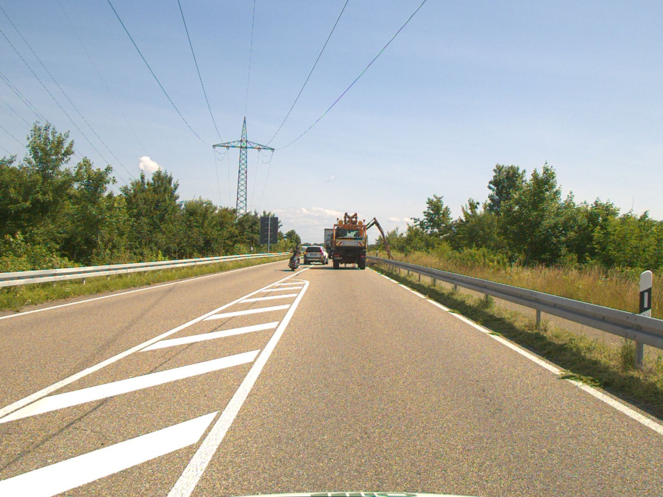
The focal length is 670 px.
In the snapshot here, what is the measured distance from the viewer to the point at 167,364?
27.9 ft

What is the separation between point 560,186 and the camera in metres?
40.5

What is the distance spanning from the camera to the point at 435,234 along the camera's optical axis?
69744 millimetres

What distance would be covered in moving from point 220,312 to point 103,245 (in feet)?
92.6

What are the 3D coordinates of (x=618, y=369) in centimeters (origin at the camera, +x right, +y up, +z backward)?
(350, -141, -820)

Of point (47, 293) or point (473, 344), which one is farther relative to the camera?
point (47, 293)

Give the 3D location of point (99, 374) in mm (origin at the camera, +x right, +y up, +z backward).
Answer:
(-2730, -1407, -7854)

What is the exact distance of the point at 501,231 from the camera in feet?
144

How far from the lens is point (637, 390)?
710 centimetres

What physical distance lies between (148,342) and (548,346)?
609 centimetres

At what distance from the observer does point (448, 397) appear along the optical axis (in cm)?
686

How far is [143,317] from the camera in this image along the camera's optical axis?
13.9 m

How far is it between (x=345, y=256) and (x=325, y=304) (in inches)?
1125

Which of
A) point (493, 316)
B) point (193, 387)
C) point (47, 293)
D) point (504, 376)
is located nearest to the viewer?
point (193, 387)

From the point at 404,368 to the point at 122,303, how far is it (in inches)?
413

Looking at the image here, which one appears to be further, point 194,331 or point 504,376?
point 194,331

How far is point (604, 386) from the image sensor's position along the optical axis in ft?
24.8

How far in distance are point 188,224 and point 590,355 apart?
6042cm

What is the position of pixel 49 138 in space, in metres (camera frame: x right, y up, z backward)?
(-11.98, 4.45, -28.31)

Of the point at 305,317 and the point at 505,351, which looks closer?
the point at 505,351

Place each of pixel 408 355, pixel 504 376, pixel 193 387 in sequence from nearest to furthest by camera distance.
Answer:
pixel 193 387 → pixel 504 376 → pixel 408 355

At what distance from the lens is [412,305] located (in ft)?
57.0

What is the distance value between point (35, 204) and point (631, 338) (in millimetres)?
25237
